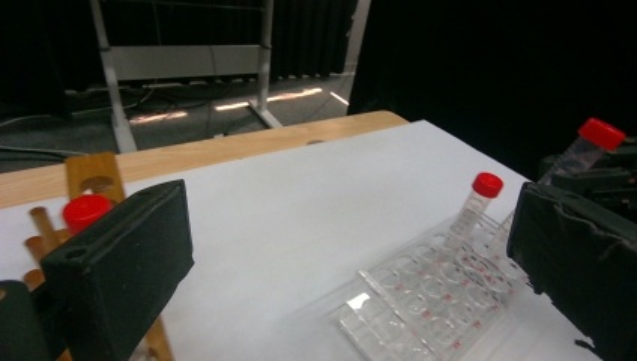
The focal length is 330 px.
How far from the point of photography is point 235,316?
265 mm

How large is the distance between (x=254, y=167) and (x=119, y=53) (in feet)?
4.462

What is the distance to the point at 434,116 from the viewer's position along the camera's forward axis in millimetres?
1401

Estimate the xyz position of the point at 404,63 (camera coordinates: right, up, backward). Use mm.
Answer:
(400, 543, -1510)

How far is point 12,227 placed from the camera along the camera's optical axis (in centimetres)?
30.0

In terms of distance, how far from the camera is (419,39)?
4.529 feet

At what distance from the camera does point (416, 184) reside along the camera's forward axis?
0.467 meters

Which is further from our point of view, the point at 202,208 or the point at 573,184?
the point at 202,208

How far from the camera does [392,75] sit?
5.076 ft

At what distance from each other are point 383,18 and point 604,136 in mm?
1372

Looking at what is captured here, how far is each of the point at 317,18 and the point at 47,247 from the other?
7.918ft

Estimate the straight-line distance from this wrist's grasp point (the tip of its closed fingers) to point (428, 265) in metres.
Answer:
0.166

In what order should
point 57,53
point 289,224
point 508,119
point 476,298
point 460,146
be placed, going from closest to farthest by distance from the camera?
point 476,298 < point 289,224 < point 460,146 < point 508,119 < point 57,53

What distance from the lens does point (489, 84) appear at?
1.119 metres

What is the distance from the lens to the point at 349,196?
0.419m

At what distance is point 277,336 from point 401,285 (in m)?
0.108

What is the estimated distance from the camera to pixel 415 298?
0.731 ft

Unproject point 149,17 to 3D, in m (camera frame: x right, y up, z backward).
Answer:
(-0.866, 0.839, -1.658)

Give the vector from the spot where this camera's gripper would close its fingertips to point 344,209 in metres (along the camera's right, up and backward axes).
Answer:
(0.022, -0.027, -0.284)

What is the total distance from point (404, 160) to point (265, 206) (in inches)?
9.89

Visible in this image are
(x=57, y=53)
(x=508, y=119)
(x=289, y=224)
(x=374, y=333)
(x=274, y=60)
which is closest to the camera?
(x=374, y=333)

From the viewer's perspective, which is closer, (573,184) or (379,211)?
(573,184)

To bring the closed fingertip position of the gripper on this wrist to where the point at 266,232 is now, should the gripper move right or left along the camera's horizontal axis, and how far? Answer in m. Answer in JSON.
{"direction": "left", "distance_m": 0.065}

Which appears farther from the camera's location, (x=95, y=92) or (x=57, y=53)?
(x=95, y=92)

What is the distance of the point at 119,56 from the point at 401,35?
124.7 centimetres

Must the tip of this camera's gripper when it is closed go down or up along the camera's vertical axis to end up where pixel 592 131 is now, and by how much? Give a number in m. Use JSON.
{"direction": "up", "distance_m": 0.038}

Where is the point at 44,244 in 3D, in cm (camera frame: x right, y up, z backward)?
(-18.2, -4.2, -21.4)
